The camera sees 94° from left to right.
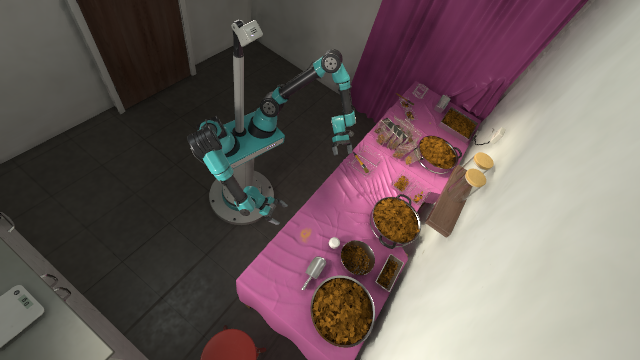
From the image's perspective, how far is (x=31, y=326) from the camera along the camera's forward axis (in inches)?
45.02

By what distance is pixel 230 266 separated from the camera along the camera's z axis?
228.5cm

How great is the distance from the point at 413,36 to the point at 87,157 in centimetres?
298.2

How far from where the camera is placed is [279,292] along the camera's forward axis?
60.75 inches

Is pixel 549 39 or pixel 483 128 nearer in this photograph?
pixel 549 39

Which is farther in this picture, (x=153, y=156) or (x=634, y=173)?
(x=153, y=156)

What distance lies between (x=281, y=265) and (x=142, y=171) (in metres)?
1.691

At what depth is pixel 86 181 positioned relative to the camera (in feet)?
7.884

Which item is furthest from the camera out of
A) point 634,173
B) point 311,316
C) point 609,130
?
point 311,316

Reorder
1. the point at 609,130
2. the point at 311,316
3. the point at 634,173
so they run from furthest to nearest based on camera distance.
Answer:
1. the point at 311,316
2. the point at 609,130
3. the point at 634,173

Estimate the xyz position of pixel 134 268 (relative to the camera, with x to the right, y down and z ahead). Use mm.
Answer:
(-1325, 632, 2139)

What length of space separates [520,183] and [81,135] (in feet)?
10.579

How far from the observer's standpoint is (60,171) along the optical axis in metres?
2.402

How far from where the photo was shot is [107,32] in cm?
230.0

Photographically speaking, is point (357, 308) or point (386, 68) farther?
point (386, 68)

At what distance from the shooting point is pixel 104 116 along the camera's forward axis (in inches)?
108.85

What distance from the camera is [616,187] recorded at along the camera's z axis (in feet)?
2.124

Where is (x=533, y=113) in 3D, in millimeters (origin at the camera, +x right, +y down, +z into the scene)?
(1093, -340, 1532)

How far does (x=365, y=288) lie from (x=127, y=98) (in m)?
2.725

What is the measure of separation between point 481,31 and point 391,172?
1.322 meters

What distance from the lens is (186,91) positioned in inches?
123.63

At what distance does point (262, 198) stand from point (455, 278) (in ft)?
3.031

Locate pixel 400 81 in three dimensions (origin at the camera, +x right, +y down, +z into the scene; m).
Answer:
(0.804, -0.983, 2.988)
